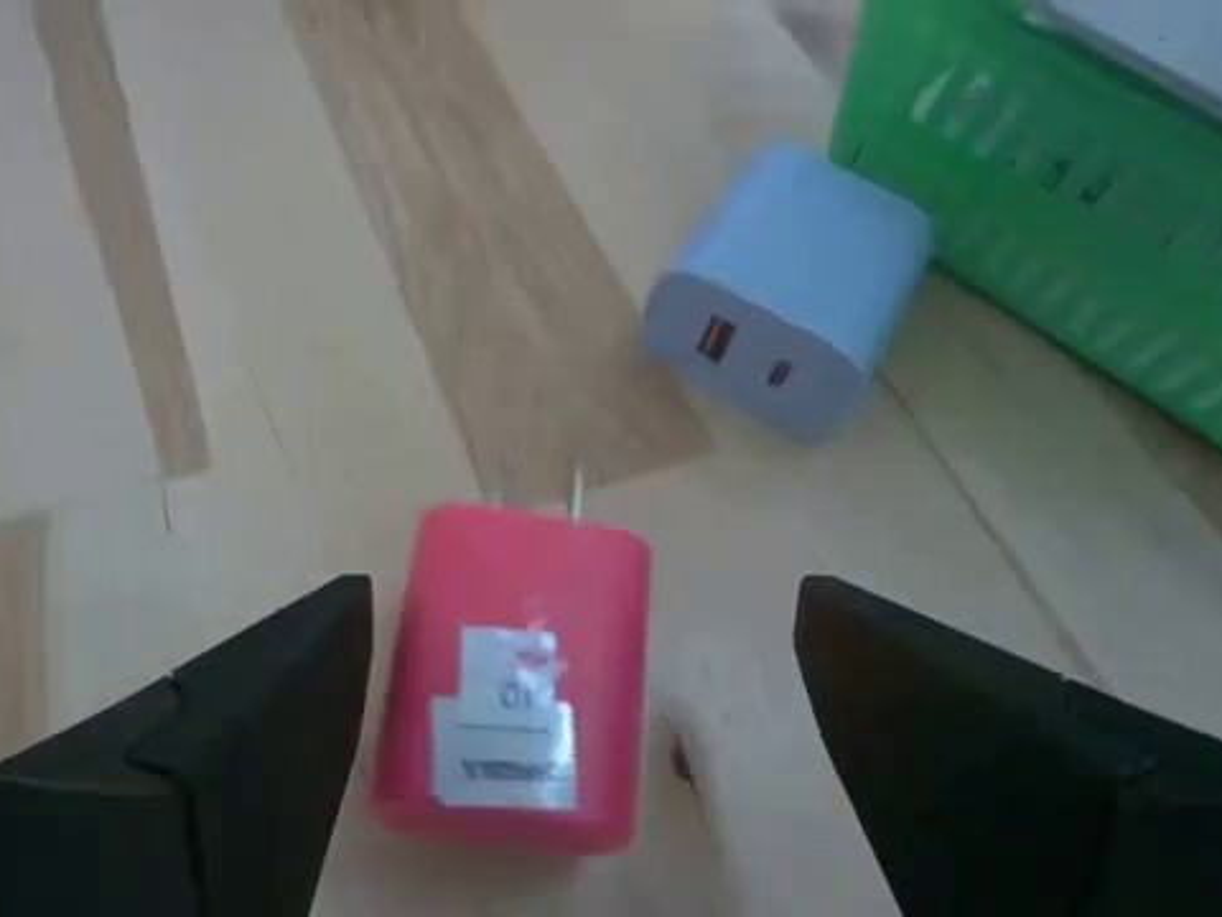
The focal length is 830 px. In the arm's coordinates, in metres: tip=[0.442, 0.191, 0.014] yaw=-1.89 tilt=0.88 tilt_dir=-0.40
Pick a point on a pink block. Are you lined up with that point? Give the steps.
Pink block: pixel (512, 686)
Spot straight below the gripper: (589, 604)
Gap right in the picture ≈ -0.011 m
Gap up in the picture ≈ -0.012 m
Picture right, in the arm's axes = (cos(yaw), sin(yaw)) = (cos(-1.89), sin(-1.89)) = (-0.314, -0.949)
Picture up, in the arm's axes = (-sin(yaw), cos(yaw)) = (0.949, -0.314)
Move = gap right · picture right + gap up · picture up = -0.011 · (-0.314, -0.949) + (-0.012) · (0.949, -0.314) = (-0.008, 0.014) m
Goal = tip + move = (0.442, 0.191) + (-0.008, 0.014) = (0.434, 0.205) m
Distance to move = √((-0.008)² + 0.014²) = 0.016 m
Lined up (within 0.02 m)? 0.016 < 0.02, so yes
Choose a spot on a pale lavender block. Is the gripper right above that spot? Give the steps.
Pale lavender block: pixel (787, 284)
Spot straight below the gripper: (589, 604)
Gap right in the picture ≈ 0.038 m
Gap up in the picture ≈ 0.062 m
Picture right, in the arm's axes = (cos(yaw), sin(yaw)) = (cos(-1.89), sin(-1.89)) = (-0.314, -0.949)
Picture up, in the arm's axes = (-sin(yaw), cos(yaw)) = (0.949, -0.314)
Move = gap right · picture right + gap up · picture up = 0.038 · (-0.314, -0.949) + 0.062 · (0.949, -0.314) = (0.047, -0.056) m
Goal = tip + move = (0.442, 0.191) + (0.047, -0.056) = (0.489, 0.135) m
Distance to move = √(0.047² + (-0.056)²) = 0.073 m
Lined up (within 0.02 m)? 0.073 ≥ 0.02, so no
